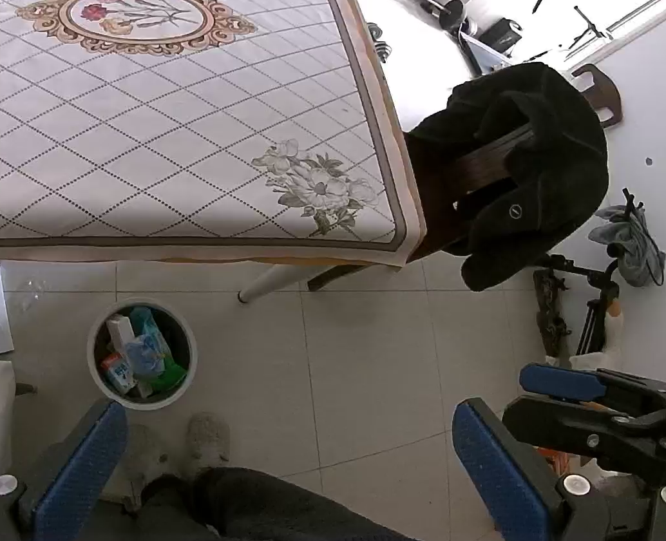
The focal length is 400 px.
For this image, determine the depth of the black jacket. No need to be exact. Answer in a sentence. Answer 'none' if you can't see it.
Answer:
The range from the camera to the black jacket is 95 cm.
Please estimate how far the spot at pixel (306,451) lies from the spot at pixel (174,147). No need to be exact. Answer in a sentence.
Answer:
The segment joining the spot at pixel (306,451) and the spot at pixel (174,147) has a length of 102 cm.
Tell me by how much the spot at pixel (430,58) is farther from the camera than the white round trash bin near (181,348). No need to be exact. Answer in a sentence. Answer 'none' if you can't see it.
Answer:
The additional distance from the camera to the spot at pixel (430,58), beyond the white round trash bin near (181,348), is 145 cm.
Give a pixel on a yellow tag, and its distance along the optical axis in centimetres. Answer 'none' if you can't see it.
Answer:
none
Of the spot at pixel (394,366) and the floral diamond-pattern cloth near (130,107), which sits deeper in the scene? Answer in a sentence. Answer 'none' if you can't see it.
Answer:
Between the spot at pixel (394,366) and the floral diamond-pattern cloth near (130,107), the object deeper in the scene is the spot at pixel (394,366).
